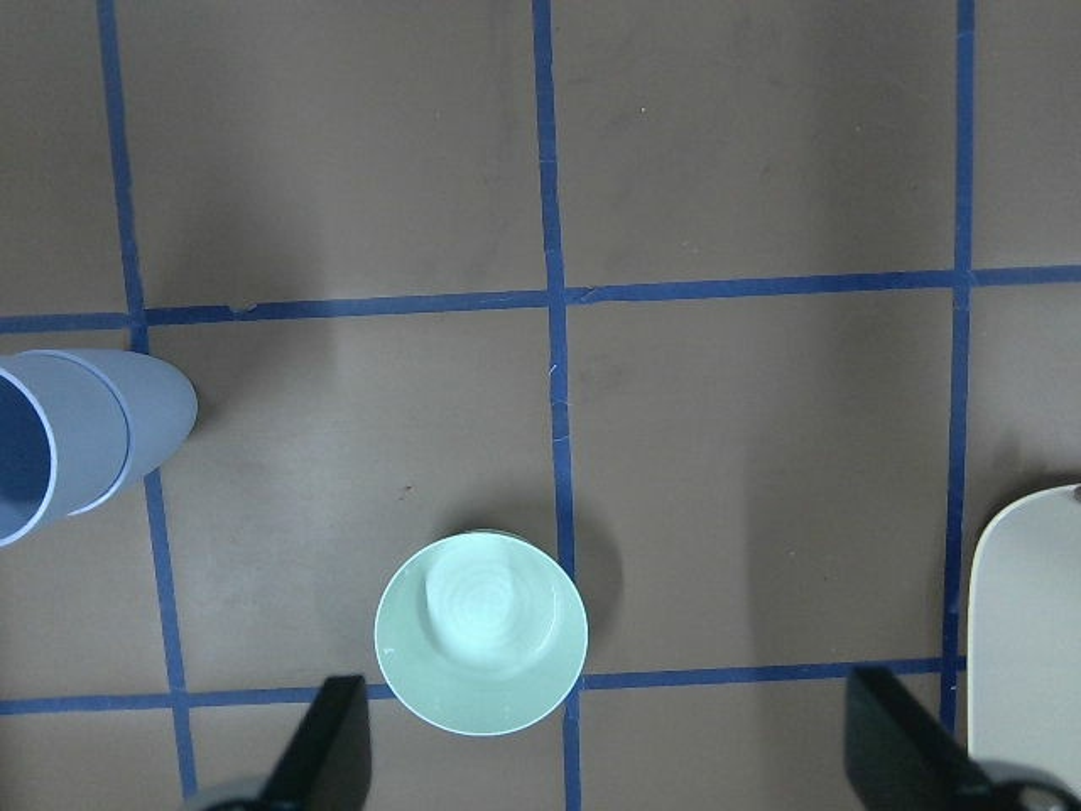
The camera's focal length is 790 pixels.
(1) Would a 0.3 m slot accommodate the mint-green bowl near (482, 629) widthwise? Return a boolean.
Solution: true
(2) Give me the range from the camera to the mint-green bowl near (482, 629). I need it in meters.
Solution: About 0.483 m.
